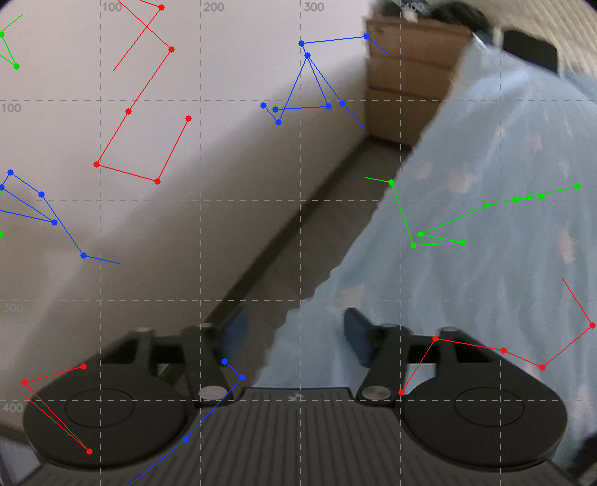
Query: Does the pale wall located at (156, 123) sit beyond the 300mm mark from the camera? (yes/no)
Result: Yes
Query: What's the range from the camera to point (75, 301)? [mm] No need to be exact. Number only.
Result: 396
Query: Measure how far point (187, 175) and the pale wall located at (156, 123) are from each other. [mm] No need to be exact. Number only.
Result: 133
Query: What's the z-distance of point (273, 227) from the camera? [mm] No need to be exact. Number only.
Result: 833
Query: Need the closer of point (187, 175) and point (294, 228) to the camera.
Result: point (187, 175)
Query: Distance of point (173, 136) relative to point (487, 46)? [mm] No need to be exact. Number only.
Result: 903
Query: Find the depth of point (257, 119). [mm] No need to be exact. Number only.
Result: 597
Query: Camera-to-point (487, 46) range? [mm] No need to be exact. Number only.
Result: 511
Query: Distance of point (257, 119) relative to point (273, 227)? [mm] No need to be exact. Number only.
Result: 335
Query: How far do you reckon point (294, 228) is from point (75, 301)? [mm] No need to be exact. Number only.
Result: 678
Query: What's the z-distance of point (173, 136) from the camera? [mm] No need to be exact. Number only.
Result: 448
